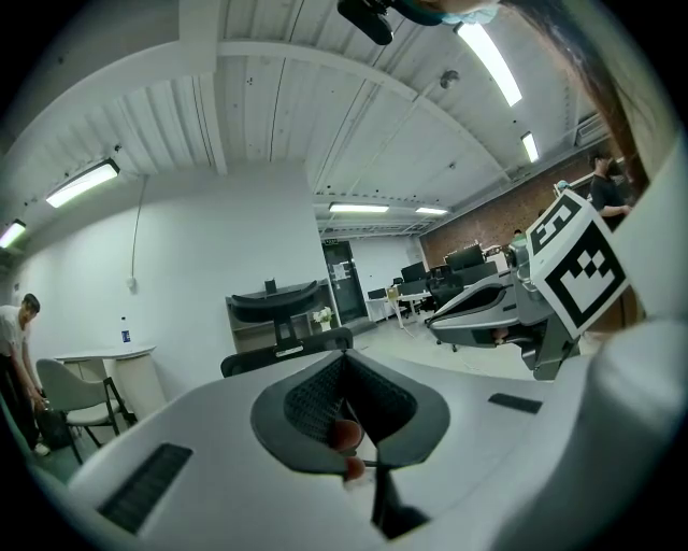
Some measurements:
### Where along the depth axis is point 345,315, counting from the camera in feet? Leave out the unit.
15.3

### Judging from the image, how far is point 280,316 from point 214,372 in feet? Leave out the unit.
4.0

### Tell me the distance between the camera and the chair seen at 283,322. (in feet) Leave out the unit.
1.6

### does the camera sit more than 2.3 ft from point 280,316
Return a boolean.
False

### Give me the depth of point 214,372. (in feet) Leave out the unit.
3.3

